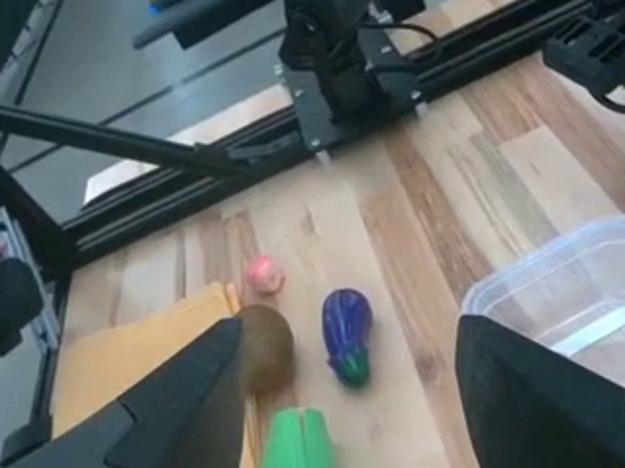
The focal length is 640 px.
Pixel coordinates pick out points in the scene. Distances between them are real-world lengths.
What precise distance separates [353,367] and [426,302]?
0.077 metres

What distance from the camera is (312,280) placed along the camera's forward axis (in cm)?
53.3

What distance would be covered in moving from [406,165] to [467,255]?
0.131 metres

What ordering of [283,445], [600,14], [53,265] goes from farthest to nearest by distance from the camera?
[53,265]
[600,14]
[283,445]

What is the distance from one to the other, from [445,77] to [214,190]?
260 millimetres

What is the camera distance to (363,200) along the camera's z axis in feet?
1.896

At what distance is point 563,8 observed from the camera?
0.630 m

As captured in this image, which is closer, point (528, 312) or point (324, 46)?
point (528, 312)

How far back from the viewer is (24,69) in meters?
4.240

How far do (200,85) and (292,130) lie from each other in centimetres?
239.8

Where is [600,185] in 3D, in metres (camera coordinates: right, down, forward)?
(0.214, -0.037, 0.480)

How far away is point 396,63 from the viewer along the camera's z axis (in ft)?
2.093

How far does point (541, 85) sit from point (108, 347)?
1.483 ft

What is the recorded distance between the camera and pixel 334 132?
628 millimetres

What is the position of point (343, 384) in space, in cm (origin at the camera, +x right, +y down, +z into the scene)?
(2.1, 10.4, 44.2)

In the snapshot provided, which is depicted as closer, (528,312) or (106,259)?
(528,312)

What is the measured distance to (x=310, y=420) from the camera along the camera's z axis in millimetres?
396

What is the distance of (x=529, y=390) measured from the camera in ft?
0.262

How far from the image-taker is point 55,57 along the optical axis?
413.3 centimetres

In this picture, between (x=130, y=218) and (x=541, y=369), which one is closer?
(x=541, y=369)

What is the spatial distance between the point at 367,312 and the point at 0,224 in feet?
1.295

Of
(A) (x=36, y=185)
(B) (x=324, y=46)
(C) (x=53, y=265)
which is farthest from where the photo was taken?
(A) (x=36, y=185)

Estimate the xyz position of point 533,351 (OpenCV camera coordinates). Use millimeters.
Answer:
(31, 16, 90)
